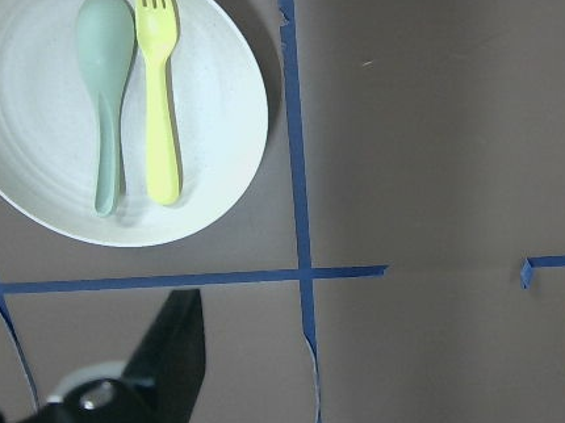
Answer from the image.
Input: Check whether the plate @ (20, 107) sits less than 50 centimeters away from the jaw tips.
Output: yes
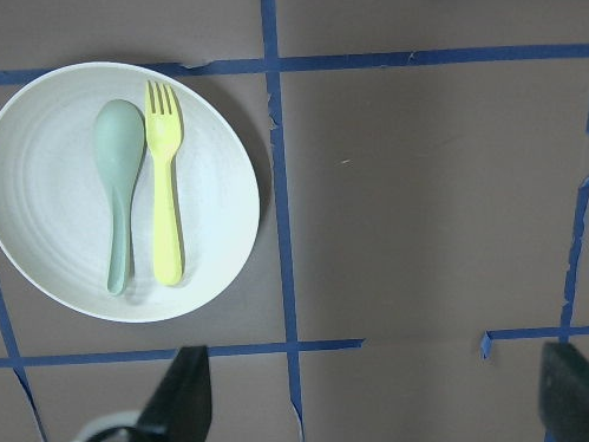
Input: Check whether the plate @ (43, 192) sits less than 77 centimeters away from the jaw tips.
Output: yes
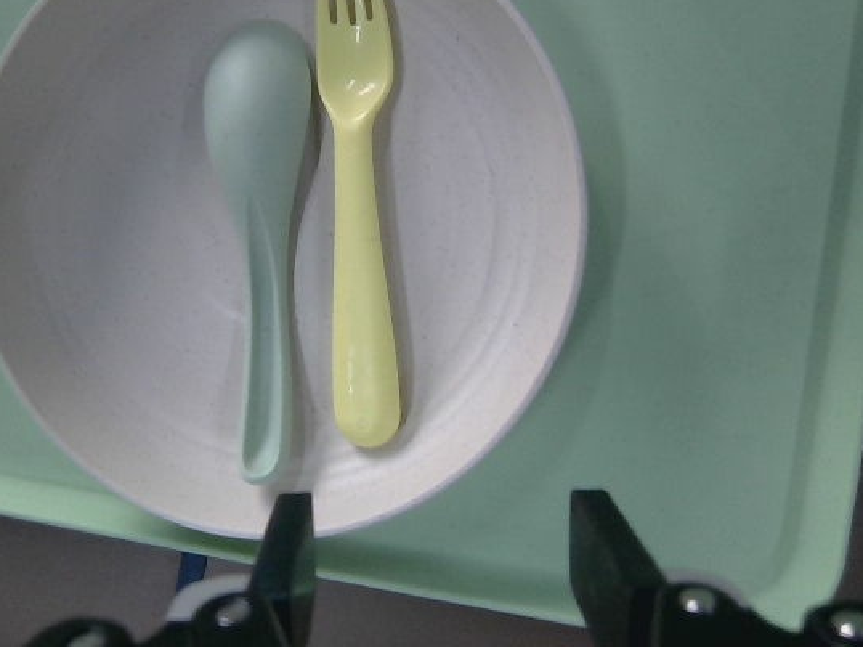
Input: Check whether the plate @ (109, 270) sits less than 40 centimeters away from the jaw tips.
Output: yes
